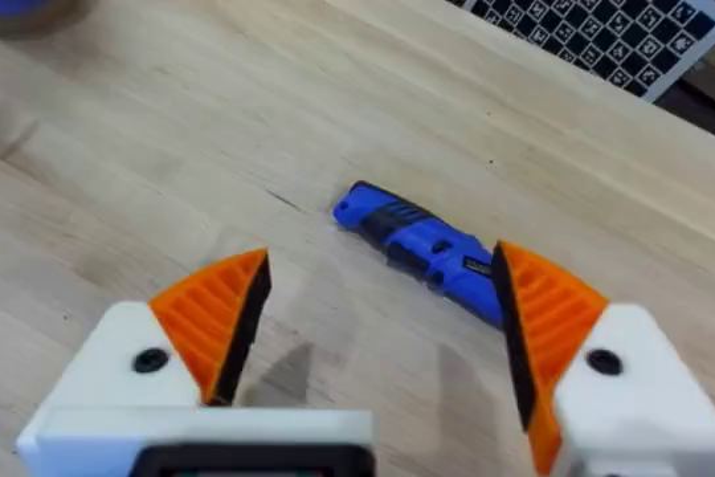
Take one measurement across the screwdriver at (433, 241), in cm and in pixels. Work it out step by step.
Real size ~ 5.0 cm
Edge pixels: (413, 275), (445, 223)
Size in pixels = sqrt((445 - 413)**2 + (275 - 223)**2) = 61 px
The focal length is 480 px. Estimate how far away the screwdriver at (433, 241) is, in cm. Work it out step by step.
Depth = focal length * real size / size in pixels = 480 * 5.0 / 61 = 39.3 cm
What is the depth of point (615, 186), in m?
0.480
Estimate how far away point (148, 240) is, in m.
0.388
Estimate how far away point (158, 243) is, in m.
0.388
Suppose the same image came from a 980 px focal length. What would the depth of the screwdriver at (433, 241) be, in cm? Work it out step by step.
Depth = focal length * real size / size in pixels = 980 * 5.0 / 61 = 80.3 cm
